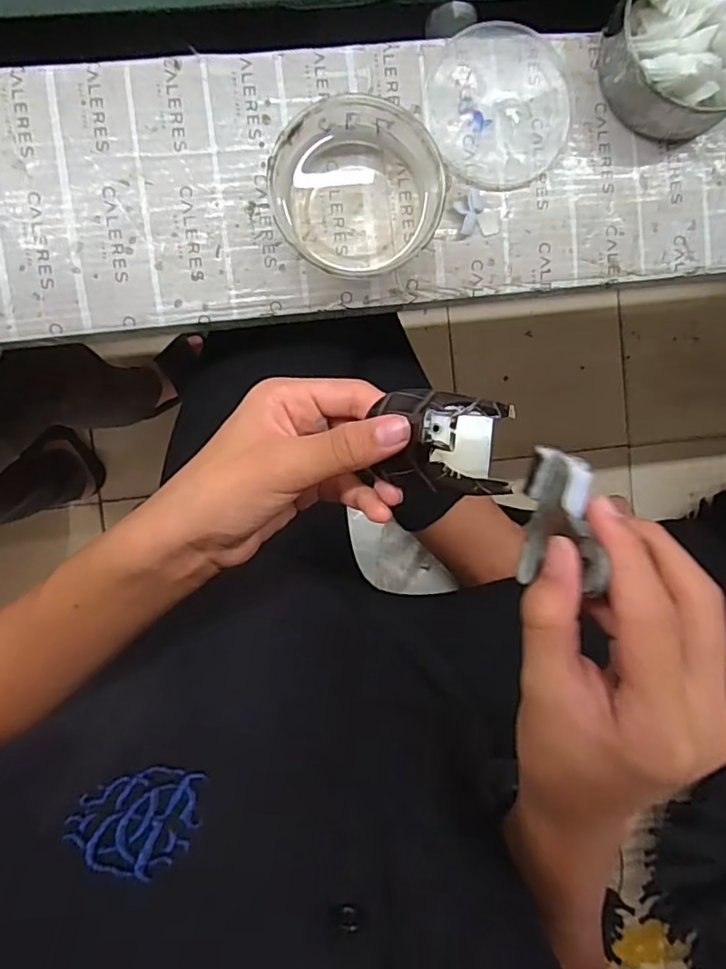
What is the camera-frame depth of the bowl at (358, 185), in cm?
41.1
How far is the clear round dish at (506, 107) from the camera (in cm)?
45.1
